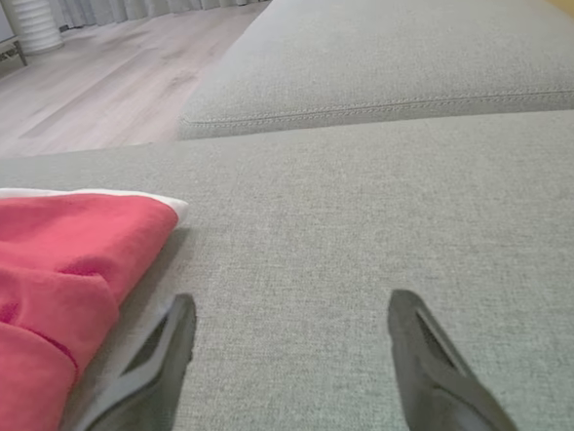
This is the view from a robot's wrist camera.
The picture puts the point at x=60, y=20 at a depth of 375.8 centimetres.
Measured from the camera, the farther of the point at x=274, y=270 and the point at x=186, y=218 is the point at x=186, y=218.
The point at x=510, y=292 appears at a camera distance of 19.3 centimetres.
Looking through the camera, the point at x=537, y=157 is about 29.0 centimetres away.
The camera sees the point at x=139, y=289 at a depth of 22.7 centimetres.
